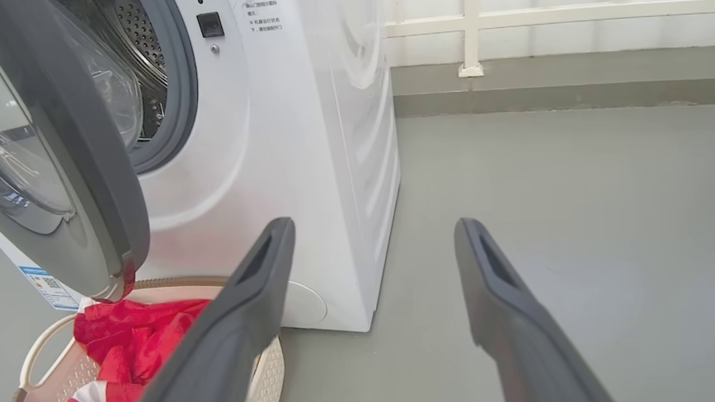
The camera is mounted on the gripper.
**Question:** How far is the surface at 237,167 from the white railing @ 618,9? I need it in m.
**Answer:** 1.019

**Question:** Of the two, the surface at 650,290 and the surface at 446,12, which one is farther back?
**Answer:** surface at 446,12

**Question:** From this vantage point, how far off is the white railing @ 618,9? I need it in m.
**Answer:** 0.935

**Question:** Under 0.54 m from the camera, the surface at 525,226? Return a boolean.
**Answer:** false

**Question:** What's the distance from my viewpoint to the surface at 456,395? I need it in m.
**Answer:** 0.495

